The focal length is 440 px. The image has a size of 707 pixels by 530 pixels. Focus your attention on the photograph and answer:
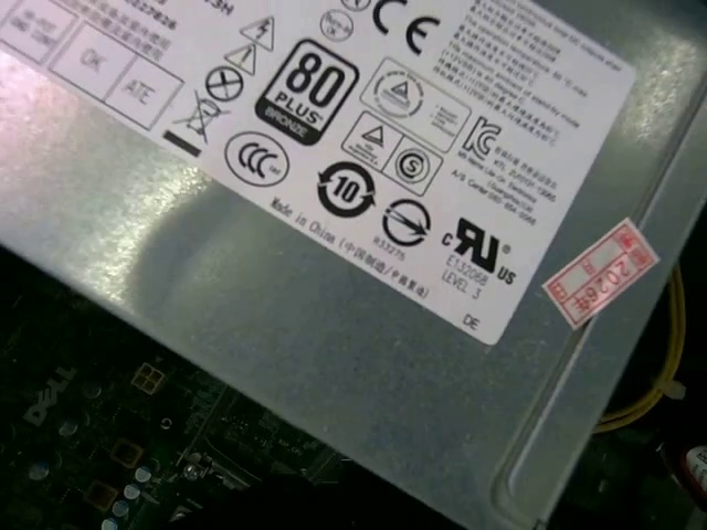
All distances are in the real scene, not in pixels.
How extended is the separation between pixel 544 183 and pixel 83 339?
7.53 inches

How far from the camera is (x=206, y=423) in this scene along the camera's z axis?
0.602ft

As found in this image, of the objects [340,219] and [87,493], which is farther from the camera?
[87,493]

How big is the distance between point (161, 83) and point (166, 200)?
14 mm

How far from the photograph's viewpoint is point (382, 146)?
5.4cm

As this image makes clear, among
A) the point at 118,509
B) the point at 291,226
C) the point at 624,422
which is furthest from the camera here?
the point at 118,509

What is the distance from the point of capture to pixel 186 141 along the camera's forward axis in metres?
0.05

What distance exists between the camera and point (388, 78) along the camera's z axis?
5.5cm

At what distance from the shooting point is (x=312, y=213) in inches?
2.06

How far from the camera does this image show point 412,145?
0.178 feet

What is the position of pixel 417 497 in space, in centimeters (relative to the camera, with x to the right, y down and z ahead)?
(0.7, 2.6, 5.0)

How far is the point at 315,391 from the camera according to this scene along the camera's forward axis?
50 millimetres

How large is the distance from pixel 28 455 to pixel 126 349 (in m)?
0.06

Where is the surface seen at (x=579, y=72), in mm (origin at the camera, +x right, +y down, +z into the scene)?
(30, -26, 58)

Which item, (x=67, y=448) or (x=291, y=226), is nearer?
(x=291, y=226)

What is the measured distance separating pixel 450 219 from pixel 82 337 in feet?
0.60

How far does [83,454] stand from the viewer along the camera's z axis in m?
0.18
